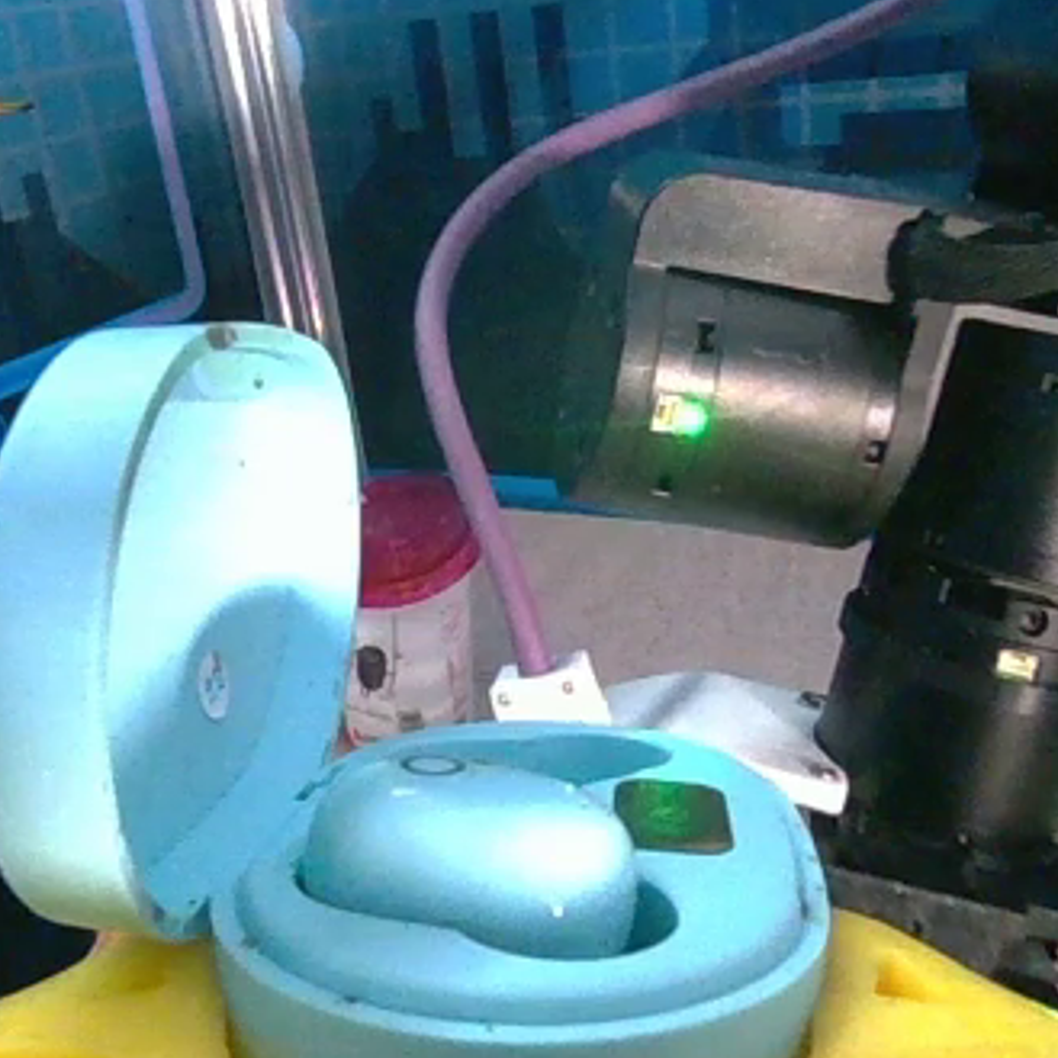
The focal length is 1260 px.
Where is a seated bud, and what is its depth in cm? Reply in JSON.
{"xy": [458, 853], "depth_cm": 7.8}
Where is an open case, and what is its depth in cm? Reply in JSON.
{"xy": [538, 1046], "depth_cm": 6.8}
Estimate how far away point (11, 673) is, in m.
0.069
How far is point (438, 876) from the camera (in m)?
0.078
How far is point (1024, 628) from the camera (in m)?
0.242
